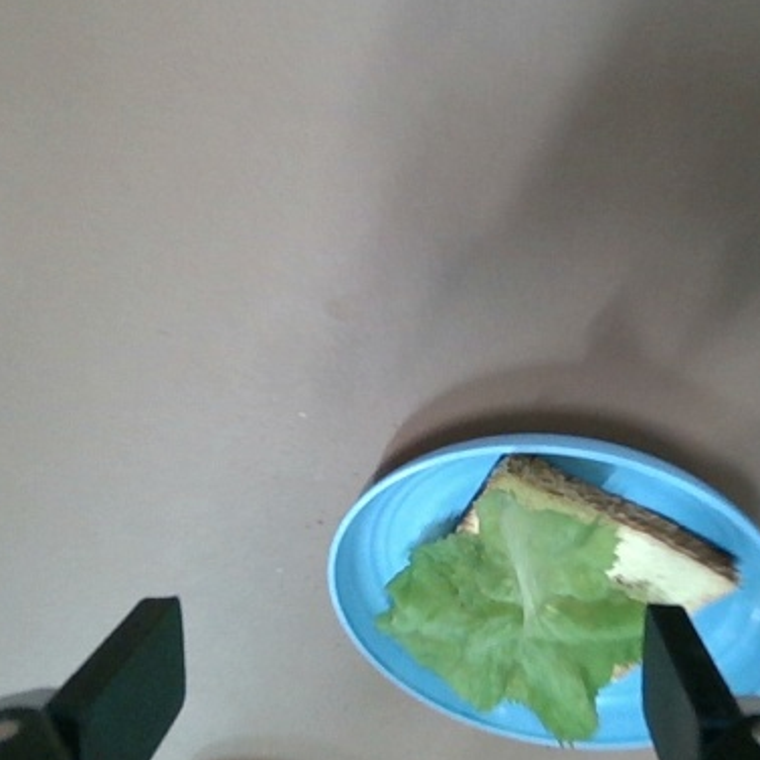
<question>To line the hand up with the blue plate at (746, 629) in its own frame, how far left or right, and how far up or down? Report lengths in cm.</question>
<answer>13.0 right, 8.6 down</answer>
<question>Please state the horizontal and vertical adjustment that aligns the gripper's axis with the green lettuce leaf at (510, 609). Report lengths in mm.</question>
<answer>28 right, 71 down</answer>
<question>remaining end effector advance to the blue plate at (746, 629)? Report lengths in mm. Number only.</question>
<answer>159</answer>
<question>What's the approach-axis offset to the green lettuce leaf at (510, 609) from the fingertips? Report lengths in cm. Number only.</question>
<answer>15.0</answer>
